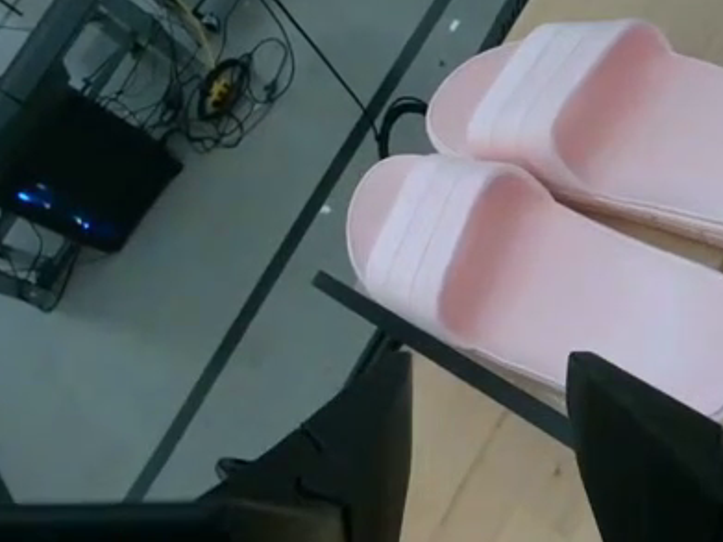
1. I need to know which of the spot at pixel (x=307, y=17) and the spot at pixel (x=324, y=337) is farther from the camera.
The spot at pixel (x=307, y=17).
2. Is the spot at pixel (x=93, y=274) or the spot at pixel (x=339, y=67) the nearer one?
The spot at pixel (x=339, y=67).
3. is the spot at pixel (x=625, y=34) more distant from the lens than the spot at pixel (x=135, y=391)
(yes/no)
No.
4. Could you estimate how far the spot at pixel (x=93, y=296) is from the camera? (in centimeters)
246 cm.
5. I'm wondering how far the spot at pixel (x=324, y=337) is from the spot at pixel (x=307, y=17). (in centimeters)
137 cm.
